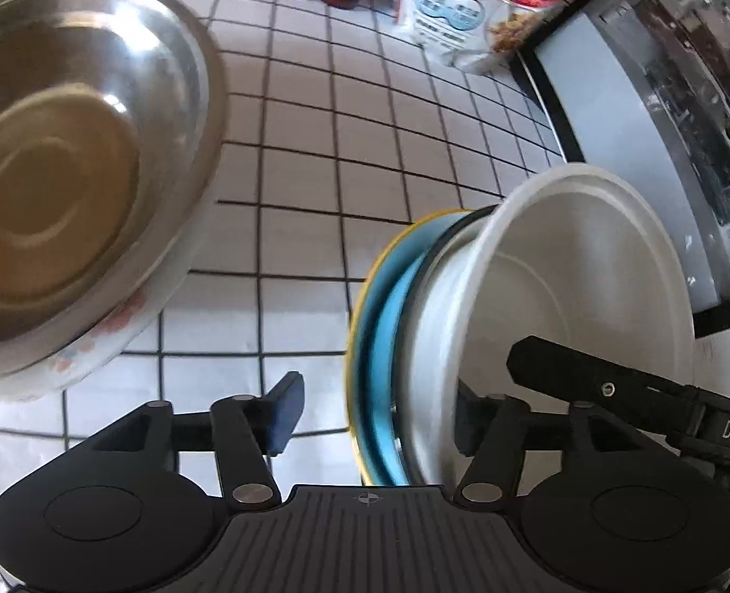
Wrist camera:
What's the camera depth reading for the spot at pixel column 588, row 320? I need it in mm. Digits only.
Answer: 177
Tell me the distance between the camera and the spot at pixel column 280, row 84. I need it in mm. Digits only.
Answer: 225
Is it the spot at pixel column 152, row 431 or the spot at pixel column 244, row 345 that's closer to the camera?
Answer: spot at pixel column 152, row 431
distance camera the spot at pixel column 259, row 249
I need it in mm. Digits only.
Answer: 191
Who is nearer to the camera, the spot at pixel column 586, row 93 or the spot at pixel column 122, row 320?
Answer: spot at pixel column 122, row 320
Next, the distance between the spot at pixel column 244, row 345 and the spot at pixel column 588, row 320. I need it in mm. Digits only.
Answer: 170
